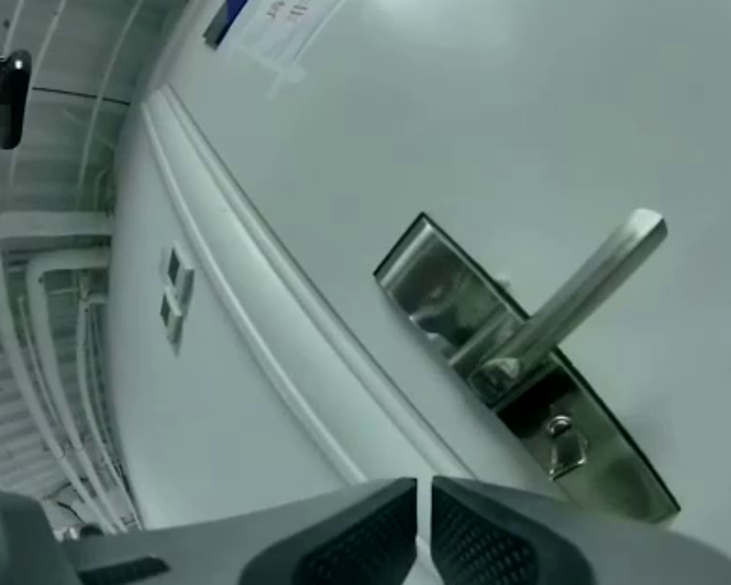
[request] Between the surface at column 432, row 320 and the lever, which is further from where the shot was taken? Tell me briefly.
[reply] My answer is the surface at column 432, row 320.
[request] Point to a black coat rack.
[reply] I can't find the black coat rack in this picture.
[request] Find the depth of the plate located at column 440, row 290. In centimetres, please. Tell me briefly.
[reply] Its depth is about 21.5 centimetres.
